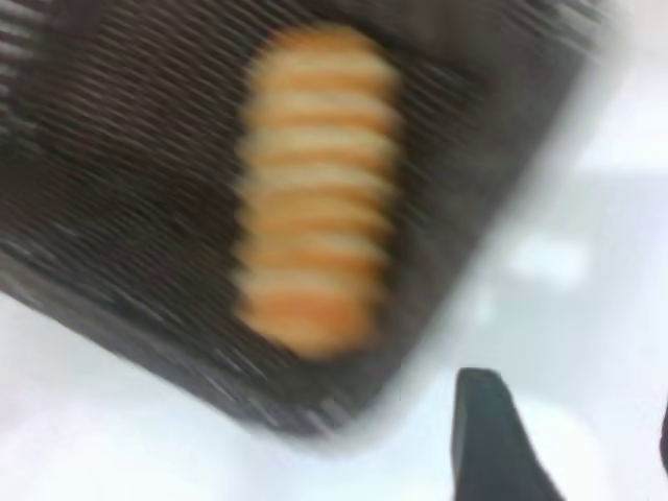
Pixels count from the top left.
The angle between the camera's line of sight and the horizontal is 77°.
